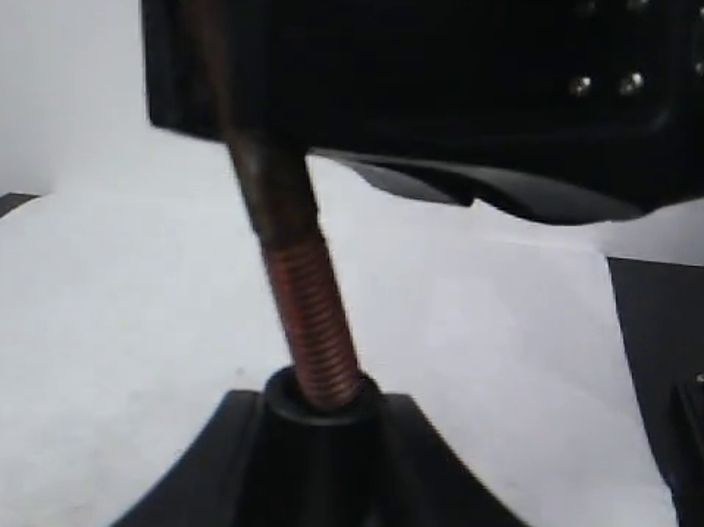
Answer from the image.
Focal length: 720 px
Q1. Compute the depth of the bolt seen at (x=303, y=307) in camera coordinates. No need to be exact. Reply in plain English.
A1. About 102 millimeters.

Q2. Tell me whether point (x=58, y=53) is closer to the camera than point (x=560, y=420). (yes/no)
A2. no

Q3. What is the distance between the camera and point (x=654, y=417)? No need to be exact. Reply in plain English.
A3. 450 millimeters.

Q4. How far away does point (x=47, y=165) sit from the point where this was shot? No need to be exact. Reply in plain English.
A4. Depth: 801 millimeters.

